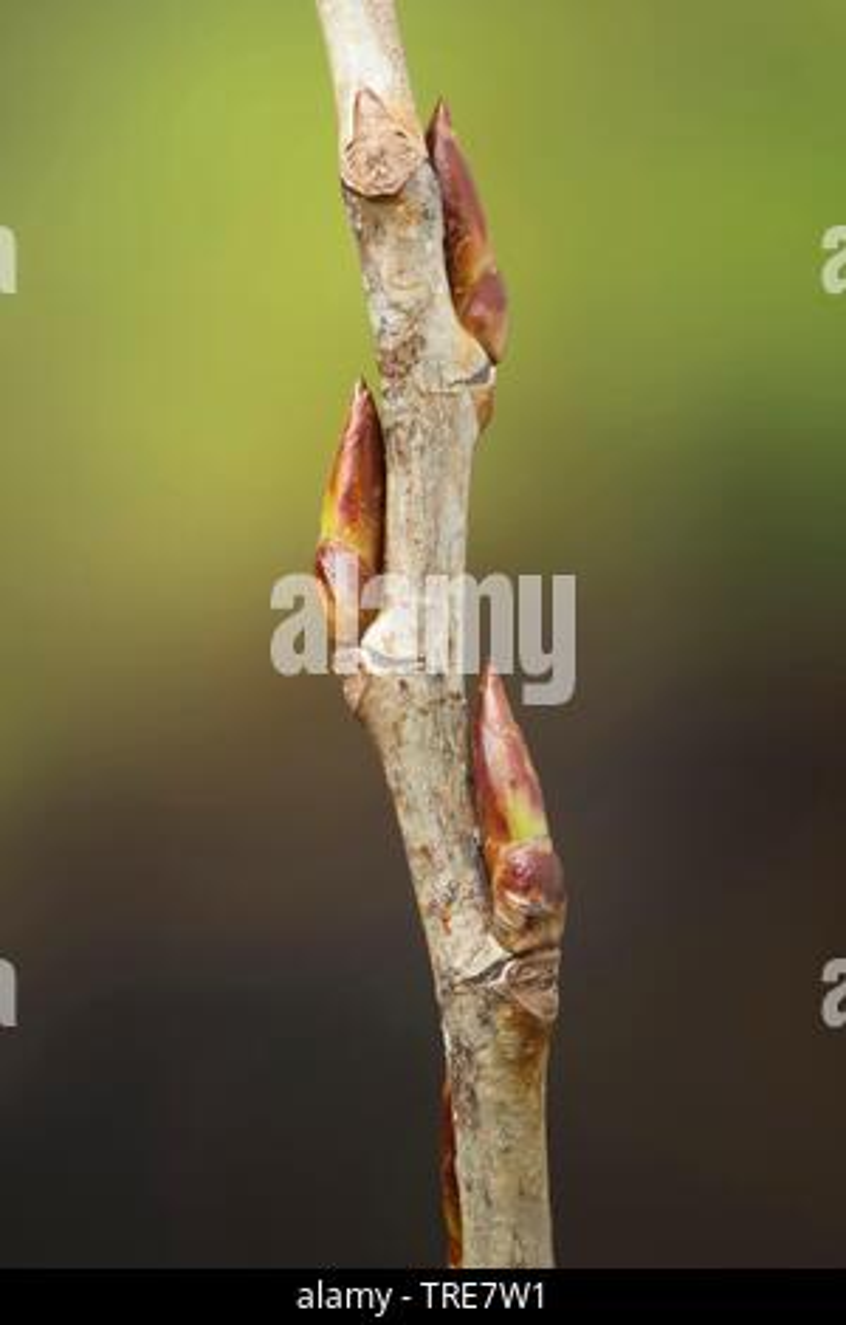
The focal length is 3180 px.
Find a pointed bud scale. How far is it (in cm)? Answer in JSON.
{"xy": [514, 830], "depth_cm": 14.4}
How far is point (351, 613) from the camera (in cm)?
14.6
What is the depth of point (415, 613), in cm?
14.5
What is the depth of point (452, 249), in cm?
14.7
